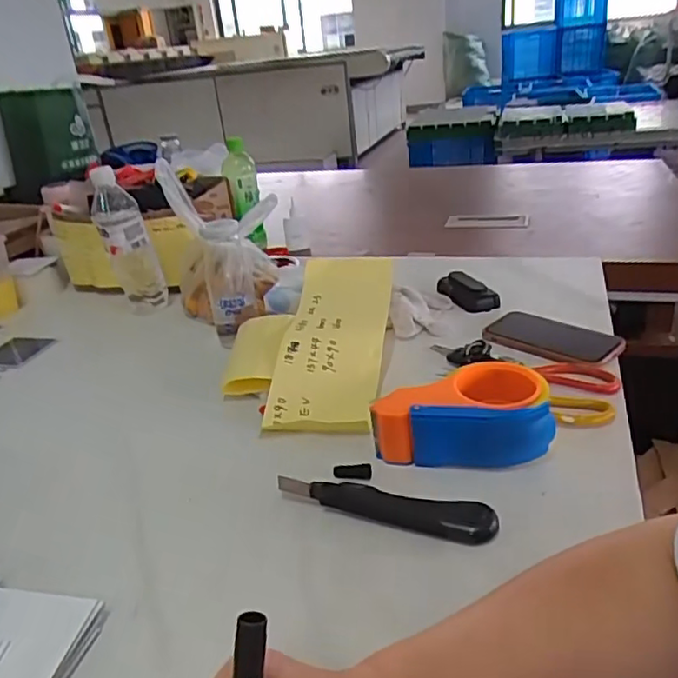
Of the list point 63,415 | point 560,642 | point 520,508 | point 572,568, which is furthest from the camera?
point 63,415

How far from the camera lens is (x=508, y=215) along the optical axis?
1.215 meters

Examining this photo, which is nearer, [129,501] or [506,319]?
[129,501]

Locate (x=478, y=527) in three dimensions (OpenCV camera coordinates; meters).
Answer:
(0.107, 0.145, 0.471)

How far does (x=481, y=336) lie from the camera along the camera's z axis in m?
0.749

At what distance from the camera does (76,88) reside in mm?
1508

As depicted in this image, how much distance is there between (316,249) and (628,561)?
0.865 metres

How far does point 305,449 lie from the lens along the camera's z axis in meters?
0.592

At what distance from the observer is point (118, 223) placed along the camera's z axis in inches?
33.58

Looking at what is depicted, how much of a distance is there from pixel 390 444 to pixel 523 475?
0.118 meters

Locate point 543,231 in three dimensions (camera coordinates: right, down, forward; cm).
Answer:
(39.0, -20.5, 116.7)

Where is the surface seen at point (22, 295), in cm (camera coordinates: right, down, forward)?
(-52.3, -7.1, 101.0)

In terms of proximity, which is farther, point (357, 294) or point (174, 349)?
point (174, 349)

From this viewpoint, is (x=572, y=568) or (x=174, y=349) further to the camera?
(x=174, y=349)

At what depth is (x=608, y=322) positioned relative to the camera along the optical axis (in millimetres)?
1004

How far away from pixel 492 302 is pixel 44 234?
0.806 metres

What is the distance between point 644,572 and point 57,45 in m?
1.564

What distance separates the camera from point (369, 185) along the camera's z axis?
157.9 centimetres

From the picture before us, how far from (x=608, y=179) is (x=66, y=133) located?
1.280m

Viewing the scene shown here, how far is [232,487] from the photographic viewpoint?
556 mm

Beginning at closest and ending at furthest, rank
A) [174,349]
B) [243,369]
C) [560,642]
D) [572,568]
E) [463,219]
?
[560,642]
[572,568]
[243,369]
[174,349]
[463,219]

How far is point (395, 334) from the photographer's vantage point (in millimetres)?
790

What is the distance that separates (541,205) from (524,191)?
111 mm
